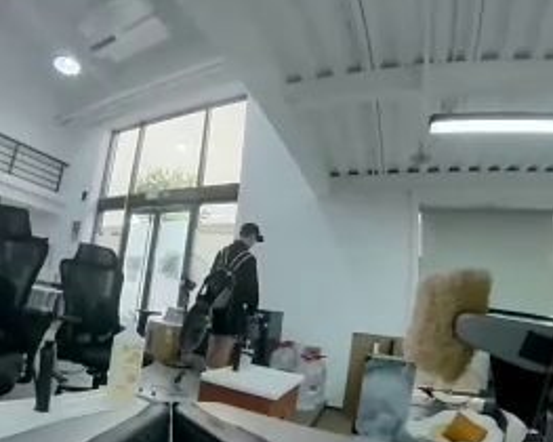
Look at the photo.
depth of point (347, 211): 416.8 cm
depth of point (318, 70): 239.0 cm
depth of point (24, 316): 108.1 cm
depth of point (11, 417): 49.8 cm
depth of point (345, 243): 407.4 cm
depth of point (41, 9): 372.6 cm
